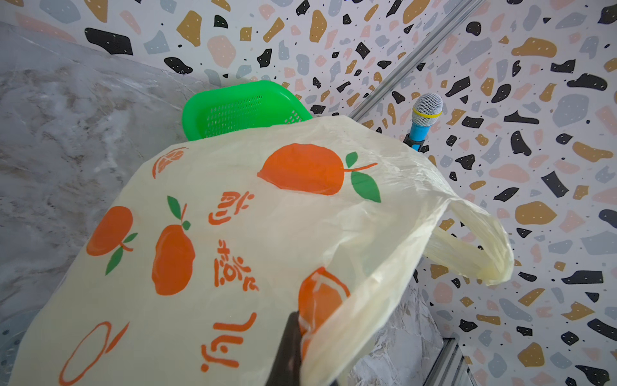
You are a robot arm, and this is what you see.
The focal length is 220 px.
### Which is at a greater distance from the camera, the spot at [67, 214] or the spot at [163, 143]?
the spot at [163, 143]

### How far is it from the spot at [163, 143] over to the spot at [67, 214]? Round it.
15 cm

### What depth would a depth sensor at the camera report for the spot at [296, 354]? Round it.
7 cm

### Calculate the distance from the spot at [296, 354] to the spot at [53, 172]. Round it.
35 cm

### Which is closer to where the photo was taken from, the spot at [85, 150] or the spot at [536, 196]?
the spot at [85, 150]

